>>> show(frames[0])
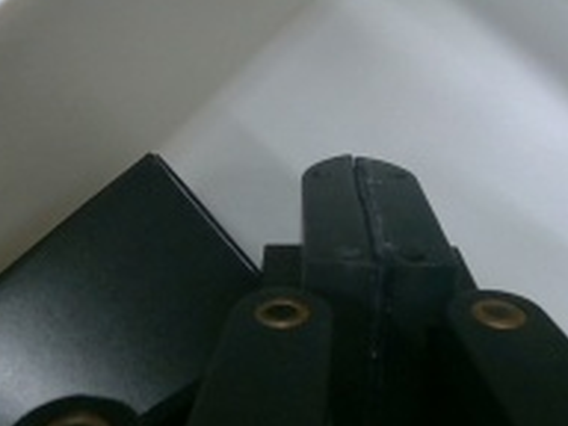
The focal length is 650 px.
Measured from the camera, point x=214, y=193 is 156 mm away.
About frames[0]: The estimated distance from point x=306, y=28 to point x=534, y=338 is 113 mm.
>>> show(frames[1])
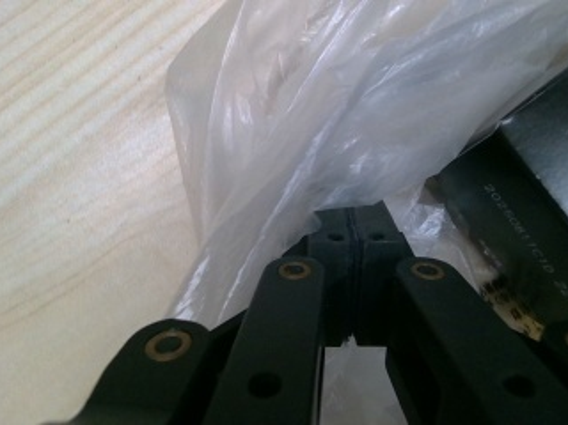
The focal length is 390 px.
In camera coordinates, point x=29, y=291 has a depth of 119 mm.
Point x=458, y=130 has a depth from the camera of 88 mm.
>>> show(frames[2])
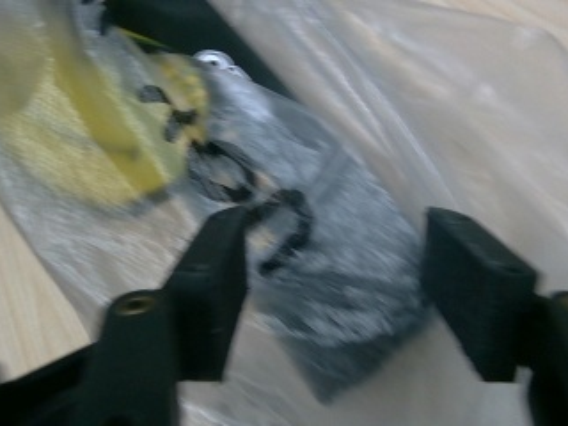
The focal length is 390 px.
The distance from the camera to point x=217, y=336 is 71 mm.
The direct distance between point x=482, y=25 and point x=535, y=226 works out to 99 mm.
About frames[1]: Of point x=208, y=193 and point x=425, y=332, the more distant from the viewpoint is point x=208, y=193.
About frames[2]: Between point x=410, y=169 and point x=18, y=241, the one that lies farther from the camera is point x=18, y=241.
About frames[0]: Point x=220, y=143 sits 157 mm from the camera.
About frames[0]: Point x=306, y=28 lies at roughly 161 mm from the camera.
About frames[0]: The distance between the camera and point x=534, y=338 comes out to 68 mm.
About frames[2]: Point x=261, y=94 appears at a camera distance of 146 mm.
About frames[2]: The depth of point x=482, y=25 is 178 mm.
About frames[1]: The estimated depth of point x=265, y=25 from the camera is 102 mm.
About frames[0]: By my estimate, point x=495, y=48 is 161 mm from the camera.
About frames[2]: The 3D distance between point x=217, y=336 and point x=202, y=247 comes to 19 mm.
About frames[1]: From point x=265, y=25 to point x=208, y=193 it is 48 mm.
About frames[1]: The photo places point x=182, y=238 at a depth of 117 mm.
